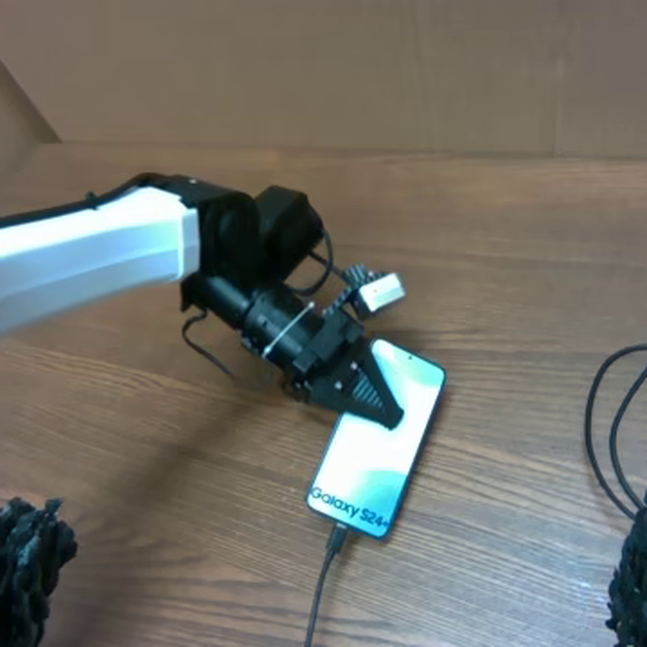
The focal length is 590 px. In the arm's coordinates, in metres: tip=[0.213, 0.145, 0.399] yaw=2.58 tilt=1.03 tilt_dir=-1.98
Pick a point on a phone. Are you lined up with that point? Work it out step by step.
Phone: pixel (372, 452)
Spot straight below the gripper: below the image
Gap right in the image ≈ -0.070 m
Gap up in the image ≈ 0.157 m
Image right, in the arm's axes = (cos(yaw), sin(yaw)) = (cos(2.58), sin(2.58)) = (-0.846, 0.533)
Image up, in the arm's axes = (-sin(yaw), cos(yaw)) = (-0.533, -0.846)
Move = gap right × image right + gap up × image up = -0.070 × (-0.846, 0.533) + 0.157 × (-0.533, -0.846) = (-0.024, -0.170) m
Goal = tip + move = (0.213, 0.145) + (-0.024, -0.170) = (0.189, -0.025) m
Distance to move = √((-0.024)² + (-0.170)²) = 0.172 m
Lined up (within 0.02 m)? 0.172 ≥ 0.02, so no
